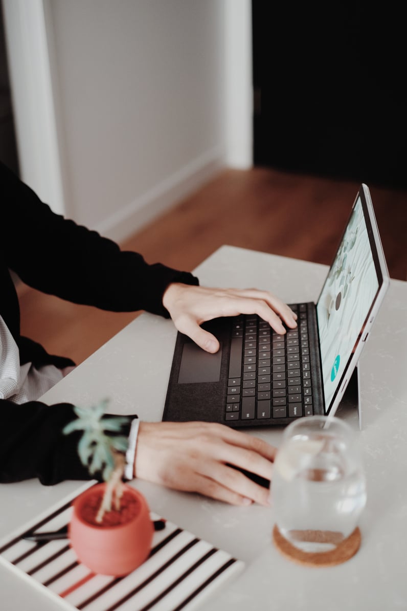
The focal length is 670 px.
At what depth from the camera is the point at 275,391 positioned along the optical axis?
873mm

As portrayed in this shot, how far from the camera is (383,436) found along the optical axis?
81cm

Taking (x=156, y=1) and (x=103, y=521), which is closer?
(x=103, y=521)

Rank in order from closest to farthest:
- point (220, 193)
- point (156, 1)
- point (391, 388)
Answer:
1. point (391, 388)
2. point (156, 1)
3. point (220, 193)

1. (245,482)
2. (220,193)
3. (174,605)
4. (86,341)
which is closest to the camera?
(174,605)

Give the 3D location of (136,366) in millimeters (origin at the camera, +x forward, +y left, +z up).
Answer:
(966, 97, -88)

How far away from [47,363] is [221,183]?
2535mm

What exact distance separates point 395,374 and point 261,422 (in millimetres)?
228

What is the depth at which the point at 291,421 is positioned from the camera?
32.1 inches

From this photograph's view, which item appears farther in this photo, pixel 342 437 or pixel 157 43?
pixel 157 43

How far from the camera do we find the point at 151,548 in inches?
24.9

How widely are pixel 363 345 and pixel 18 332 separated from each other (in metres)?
0.67

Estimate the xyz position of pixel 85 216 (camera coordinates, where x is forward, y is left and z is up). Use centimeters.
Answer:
(279, 49, 37)

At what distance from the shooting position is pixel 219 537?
0.67 meters

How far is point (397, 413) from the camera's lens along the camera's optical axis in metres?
0.85

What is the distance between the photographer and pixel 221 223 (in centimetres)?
316

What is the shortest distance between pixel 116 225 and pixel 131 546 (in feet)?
8.11

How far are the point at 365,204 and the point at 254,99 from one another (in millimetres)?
2896

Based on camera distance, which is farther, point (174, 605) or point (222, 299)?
point (222, 299)

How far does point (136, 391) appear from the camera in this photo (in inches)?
36.0

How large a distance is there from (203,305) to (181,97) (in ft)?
8.06

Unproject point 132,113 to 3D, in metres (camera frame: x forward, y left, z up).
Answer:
(2.95, 0.31, 0.84)

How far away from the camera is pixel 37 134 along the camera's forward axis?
252cm
